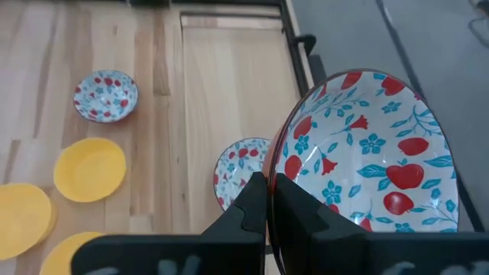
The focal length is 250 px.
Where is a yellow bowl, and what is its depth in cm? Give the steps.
Position in the image: (90, 164)
Opposite edges: (90, 138), (90, 201)
Size in pixels = 201 - 138 = 63 px
Physical size ~ 11.7 cm
Depth = focal length * physical size / size in pixels = 250 * 11.7 / 63 = 46.4 cm
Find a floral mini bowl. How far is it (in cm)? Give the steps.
Position in the image: (105, 92)
Opposite edges: (105, 70), (105, 122)
Size in pixels = 122 - 70 = 52 px
Physical size ~ 10.8 cm
Depth = focal length * physical size / size in pixels = 250 * 10.8 / 52 = 51.9 cm
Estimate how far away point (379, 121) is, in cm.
15.7
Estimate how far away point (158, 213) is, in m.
0.479
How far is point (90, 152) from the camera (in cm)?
48.4
